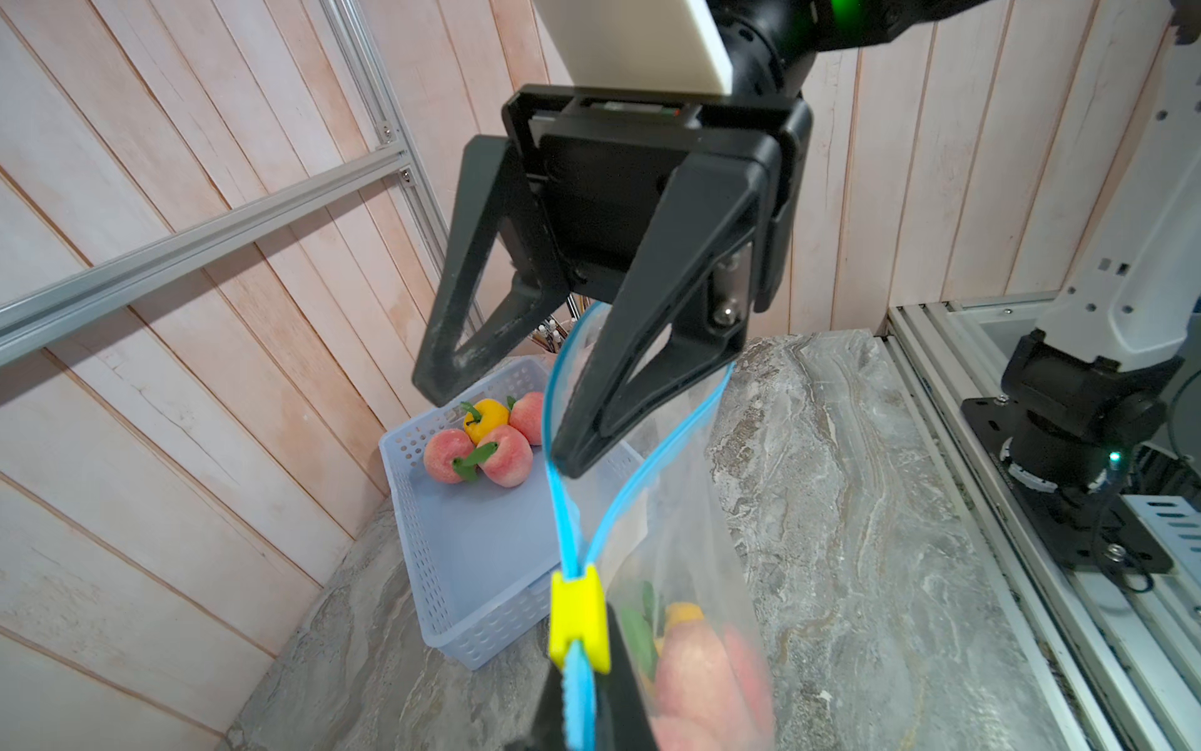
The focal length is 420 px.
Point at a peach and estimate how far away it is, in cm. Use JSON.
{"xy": [506, 467], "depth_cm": 52.4}
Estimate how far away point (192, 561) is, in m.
0.401
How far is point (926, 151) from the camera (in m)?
0.534
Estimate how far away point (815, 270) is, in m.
0.638
